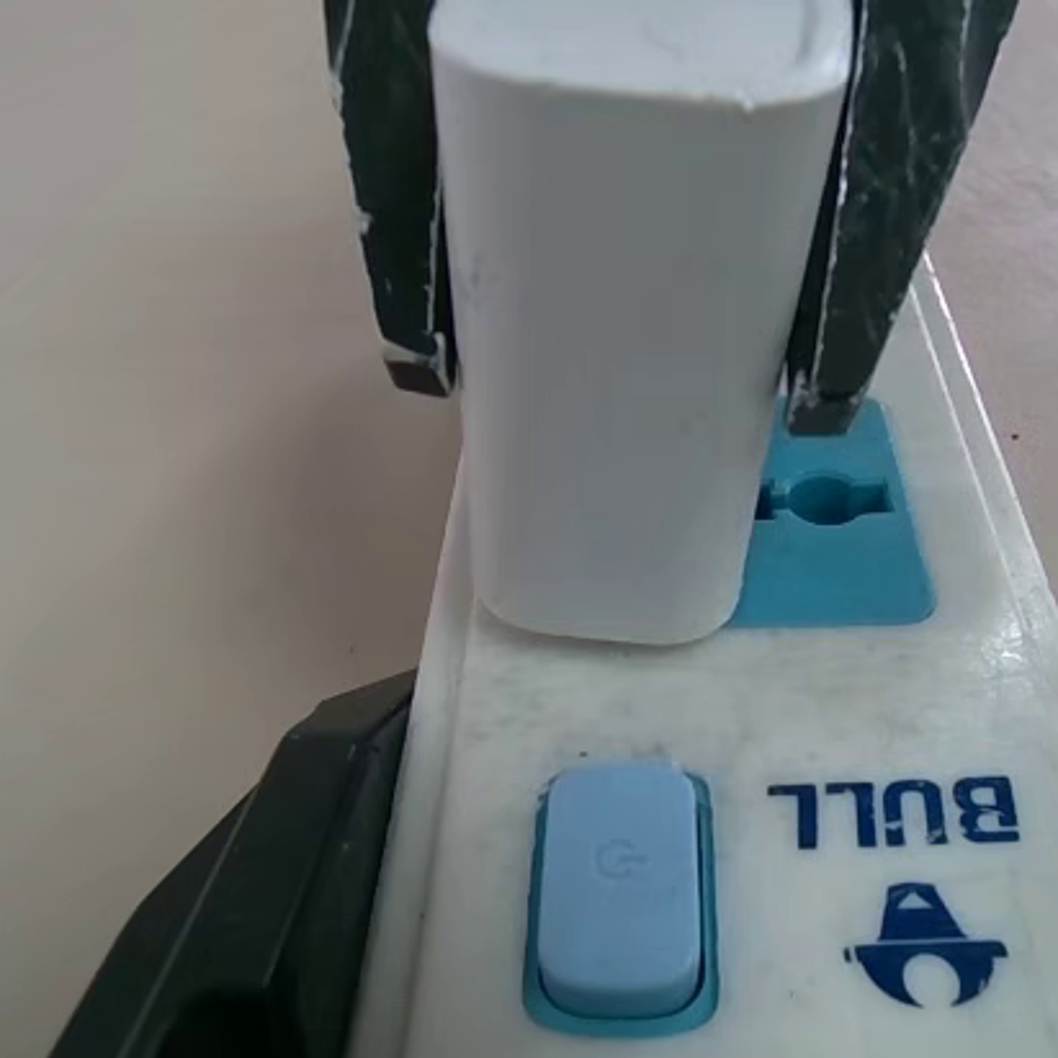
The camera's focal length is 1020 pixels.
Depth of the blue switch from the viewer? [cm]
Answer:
7.3 centimetres
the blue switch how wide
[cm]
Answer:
1.2 centimetres
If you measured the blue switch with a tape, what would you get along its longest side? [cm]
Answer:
1.9 centimetres
